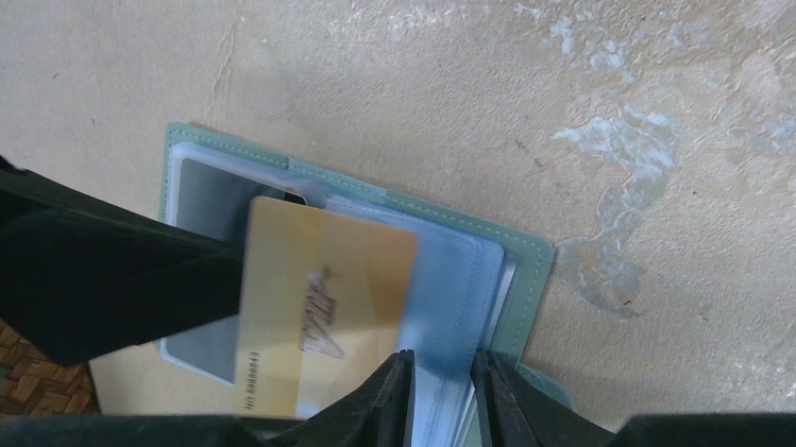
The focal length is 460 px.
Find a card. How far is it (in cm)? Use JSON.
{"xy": [326, 260], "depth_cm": 15.0}
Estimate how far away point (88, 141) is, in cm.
21.2
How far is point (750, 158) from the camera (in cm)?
11.9
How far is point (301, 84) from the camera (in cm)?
16.4
